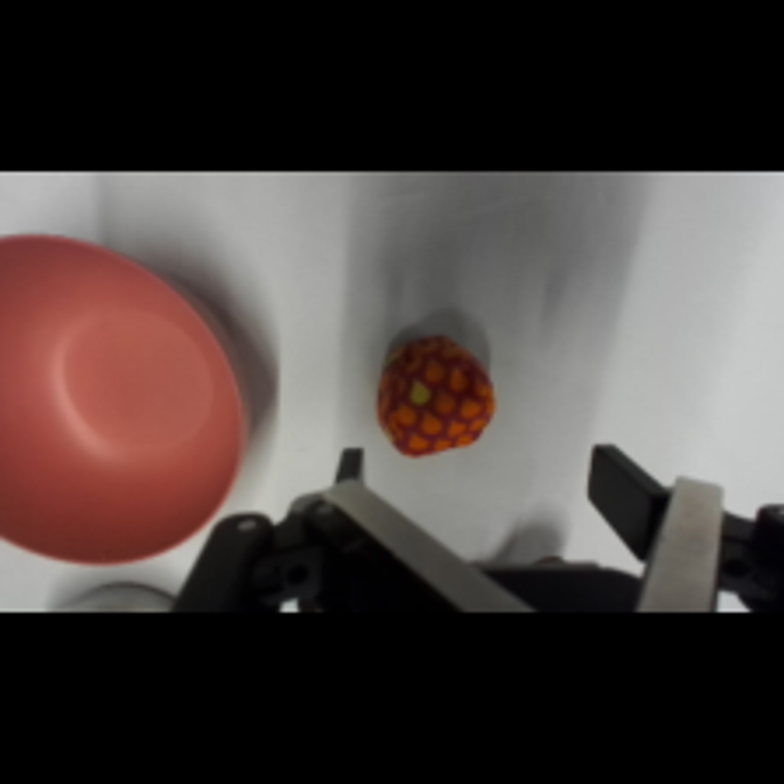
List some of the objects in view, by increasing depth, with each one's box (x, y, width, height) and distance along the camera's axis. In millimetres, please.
- orange red textured ball: [378, 336, 119, 122]; 208 mm
- pink bowl: [0, 238, 245, 326]; 270 mm

